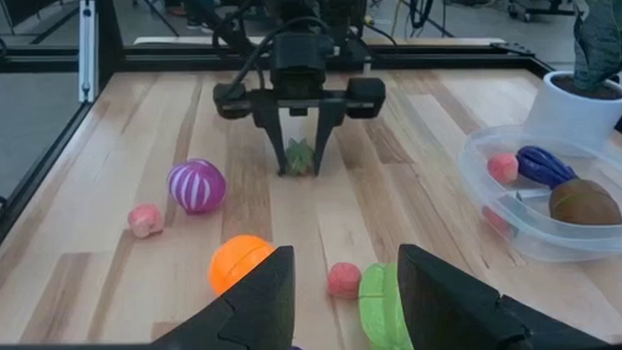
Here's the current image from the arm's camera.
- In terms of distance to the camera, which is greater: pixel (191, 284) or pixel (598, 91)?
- Pixel (598, 91).
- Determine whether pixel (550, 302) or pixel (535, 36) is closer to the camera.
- Pixel (550, 302).
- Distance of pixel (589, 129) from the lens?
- Approximately 47.2 centimetres.
